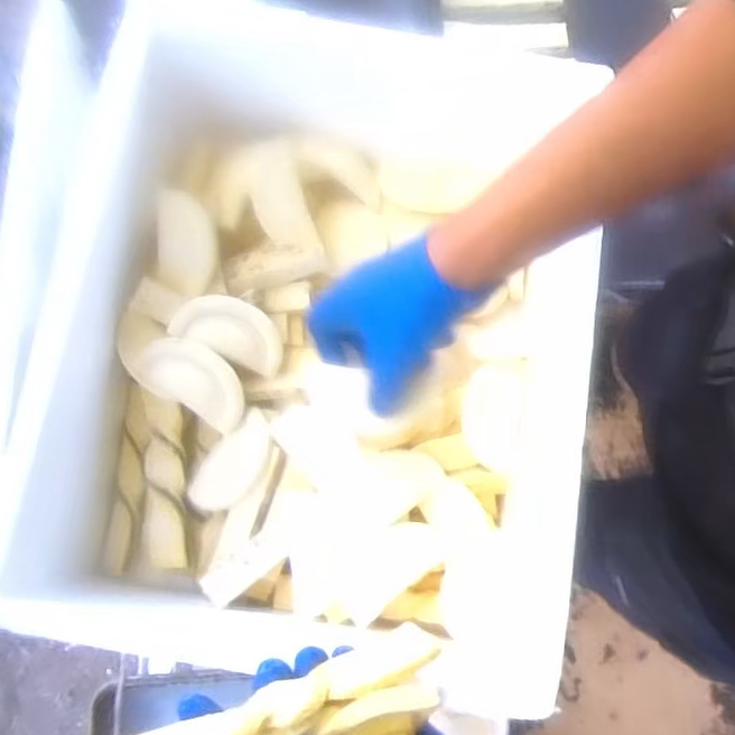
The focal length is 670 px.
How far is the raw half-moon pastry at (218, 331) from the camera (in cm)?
50.4
